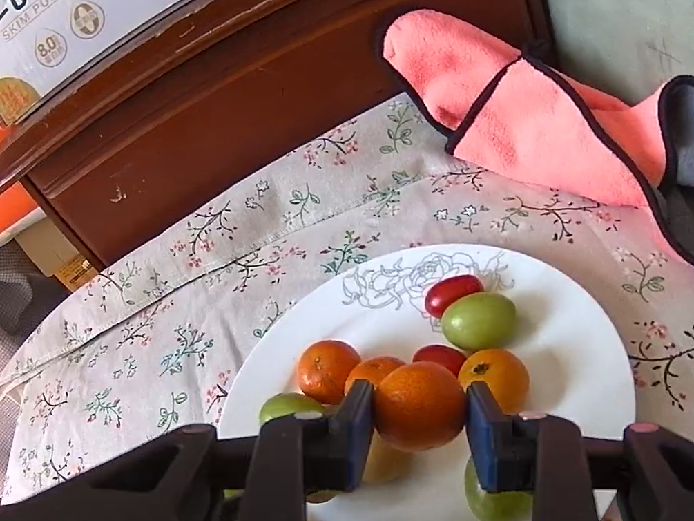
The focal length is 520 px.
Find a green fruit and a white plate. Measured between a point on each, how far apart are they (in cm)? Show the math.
Green fruit: at (479, 320), depth ≈ 24.3 cm
White plate: at (372, 307), depth ≈ 29.8 cm
Gap across the image ≈ 5.6 cm
Depth gap = 29.8 - 24.3 = 5.5 cm
Straight-line distance = sqrt(gap across the image^2 + depth gap^2) = sqrt(5.6^2 + 5.5^2) = 7.8 cm
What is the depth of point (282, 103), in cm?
37.9
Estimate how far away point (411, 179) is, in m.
0.39
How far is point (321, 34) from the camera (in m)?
0.35
